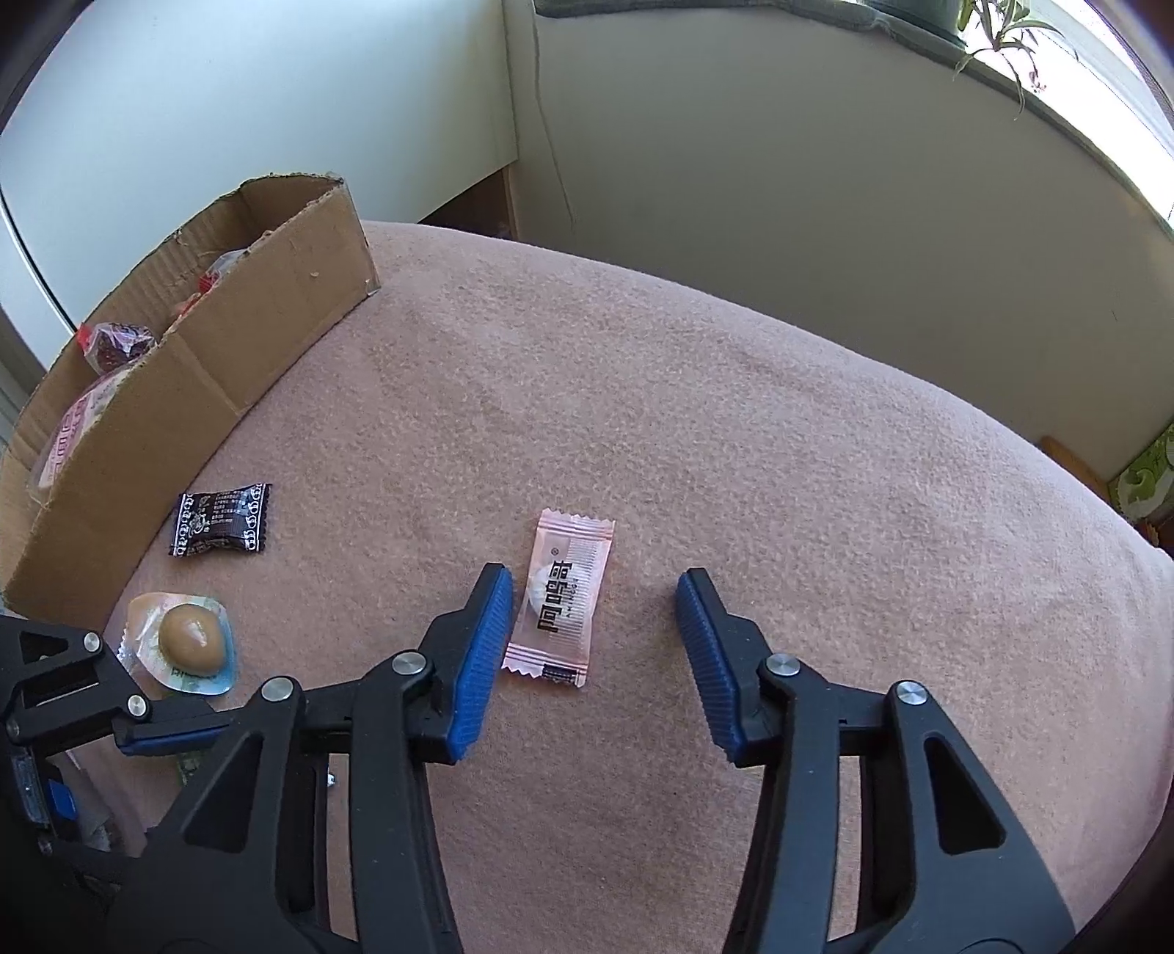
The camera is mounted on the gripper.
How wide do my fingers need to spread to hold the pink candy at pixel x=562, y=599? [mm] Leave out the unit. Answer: 20
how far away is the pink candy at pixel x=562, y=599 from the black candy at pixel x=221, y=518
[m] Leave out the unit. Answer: 0.131
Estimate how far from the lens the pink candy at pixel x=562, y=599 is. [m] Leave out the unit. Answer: 0.119
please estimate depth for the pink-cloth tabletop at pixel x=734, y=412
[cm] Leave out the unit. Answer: 15.6
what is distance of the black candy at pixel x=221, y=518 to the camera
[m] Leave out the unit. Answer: 0.127
